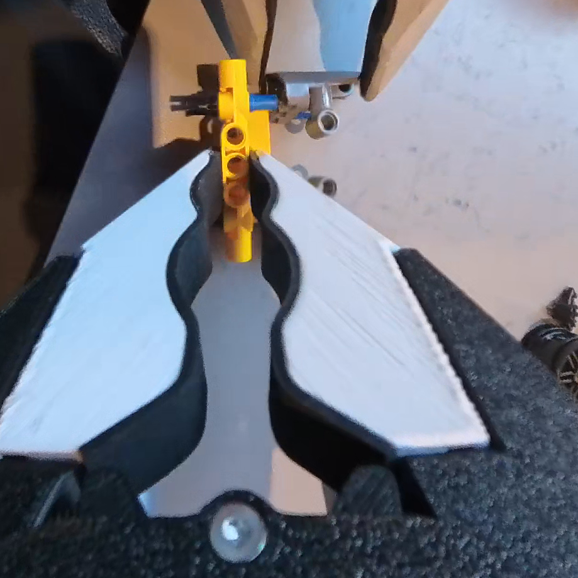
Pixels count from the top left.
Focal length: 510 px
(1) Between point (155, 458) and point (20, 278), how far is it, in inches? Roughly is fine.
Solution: Around 9 in
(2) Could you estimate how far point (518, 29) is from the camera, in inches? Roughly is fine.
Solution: Around 8 in
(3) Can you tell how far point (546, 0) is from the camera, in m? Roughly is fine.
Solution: Around 0.20 m
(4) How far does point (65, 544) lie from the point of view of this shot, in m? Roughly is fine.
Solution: Around 0.05 m
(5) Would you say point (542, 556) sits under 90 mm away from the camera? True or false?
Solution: True
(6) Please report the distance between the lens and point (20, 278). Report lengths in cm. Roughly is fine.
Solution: Around 26 cm
